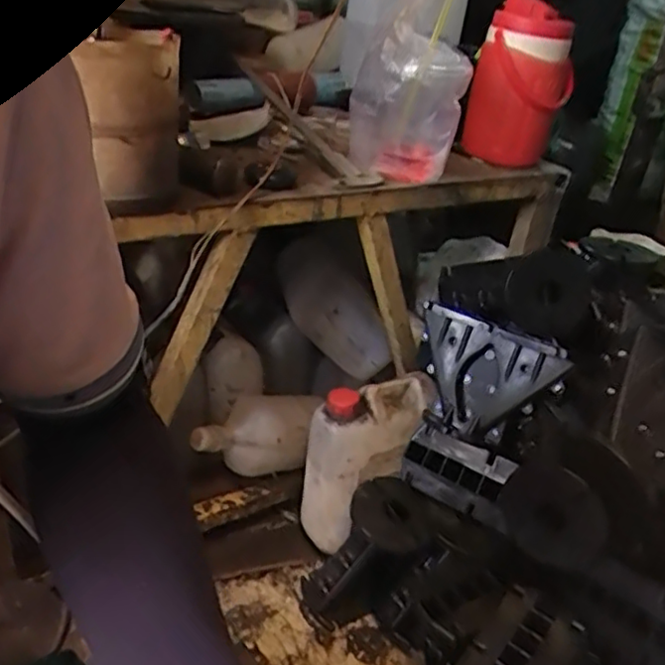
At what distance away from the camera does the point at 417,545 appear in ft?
2.817

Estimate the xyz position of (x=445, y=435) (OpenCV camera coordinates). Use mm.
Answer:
(151, 138, 884)

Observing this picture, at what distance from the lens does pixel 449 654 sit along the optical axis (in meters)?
0.752

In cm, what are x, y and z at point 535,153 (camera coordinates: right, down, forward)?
(32.8, -28.9, 106.1)

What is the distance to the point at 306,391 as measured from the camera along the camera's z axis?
109.6cm

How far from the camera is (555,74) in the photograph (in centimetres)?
101.2

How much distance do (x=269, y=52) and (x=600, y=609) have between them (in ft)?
3.368

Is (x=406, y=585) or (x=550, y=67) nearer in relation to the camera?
(x=406, y=585)

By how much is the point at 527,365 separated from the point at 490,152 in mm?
377

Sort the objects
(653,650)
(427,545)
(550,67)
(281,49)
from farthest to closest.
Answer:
1. (281,49)
2. (550,67)
3. (427,545)
4. (653,650)

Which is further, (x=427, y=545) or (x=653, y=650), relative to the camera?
(x=427, y=545)

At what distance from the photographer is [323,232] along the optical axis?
41.80 inches

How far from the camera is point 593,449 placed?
0.753 m

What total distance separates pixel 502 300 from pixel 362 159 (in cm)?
28.4

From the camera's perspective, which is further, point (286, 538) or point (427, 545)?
point (286, 538)

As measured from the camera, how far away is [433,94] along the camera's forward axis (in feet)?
2.935

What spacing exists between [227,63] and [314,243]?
1.017 feet

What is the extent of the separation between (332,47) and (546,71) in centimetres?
41.0

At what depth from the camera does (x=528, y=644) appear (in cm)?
71.3

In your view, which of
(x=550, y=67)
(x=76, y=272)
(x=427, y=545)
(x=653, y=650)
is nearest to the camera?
(x=76, y=272)

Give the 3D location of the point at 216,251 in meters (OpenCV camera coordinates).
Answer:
(-0.133, -0.093, 0.757)

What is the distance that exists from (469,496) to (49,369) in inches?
26.08

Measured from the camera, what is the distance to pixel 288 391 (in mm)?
1094
